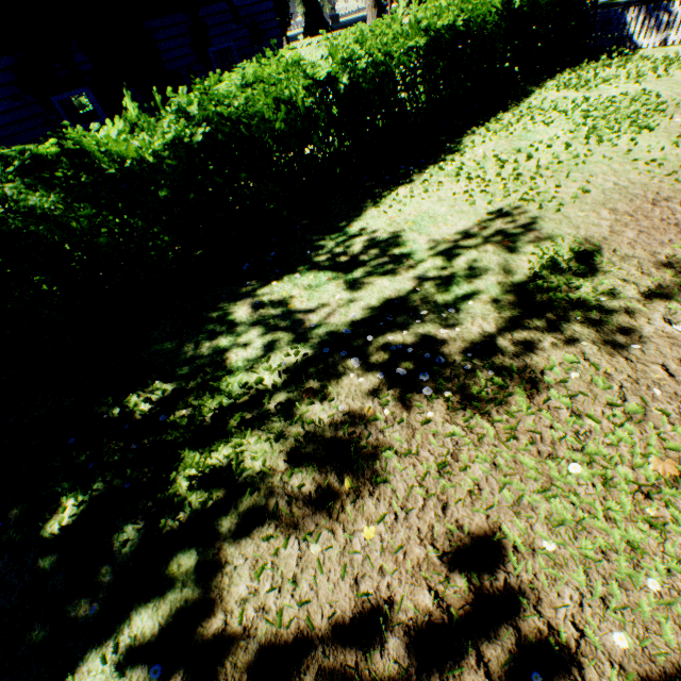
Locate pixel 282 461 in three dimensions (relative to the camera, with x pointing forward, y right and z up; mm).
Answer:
(3203, -546, -1136)

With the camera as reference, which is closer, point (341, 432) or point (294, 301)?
point (341, 432)

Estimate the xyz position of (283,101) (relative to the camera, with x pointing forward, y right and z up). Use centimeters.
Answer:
(598, -100, 420)

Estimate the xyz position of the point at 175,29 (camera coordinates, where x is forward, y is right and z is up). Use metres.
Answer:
(10.30, -5.00, 9.41)

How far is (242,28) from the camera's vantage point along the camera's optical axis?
455 inches

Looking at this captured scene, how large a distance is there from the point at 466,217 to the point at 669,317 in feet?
9.88

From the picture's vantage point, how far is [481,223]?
5.34 m

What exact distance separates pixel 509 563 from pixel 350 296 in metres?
3.37

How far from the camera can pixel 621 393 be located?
9.98ft

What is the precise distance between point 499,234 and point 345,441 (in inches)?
153

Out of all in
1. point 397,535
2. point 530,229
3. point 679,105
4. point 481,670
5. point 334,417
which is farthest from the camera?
point 679,105

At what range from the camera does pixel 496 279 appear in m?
4.37

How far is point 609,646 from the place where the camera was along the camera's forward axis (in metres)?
2.01

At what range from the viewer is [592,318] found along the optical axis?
147 inches

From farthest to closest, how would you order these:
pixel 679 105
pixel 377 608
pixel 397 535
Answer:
pixel 679 105, pixel 397 535, pixel 377 608

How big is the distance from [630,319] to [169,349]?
5.59 m

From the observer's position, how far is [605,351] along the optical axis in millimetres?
3396

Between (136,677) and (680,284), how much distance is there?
6109 mm

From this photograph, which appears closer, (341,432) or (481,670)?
(481,670)

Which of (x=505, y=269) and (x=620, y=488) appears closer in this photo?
(x=620, y=488)

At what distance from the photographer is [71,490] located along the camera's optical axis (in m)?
3.46

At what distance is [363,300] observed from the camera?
461 centimetres

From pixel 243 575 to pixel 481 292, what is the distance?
385 cm
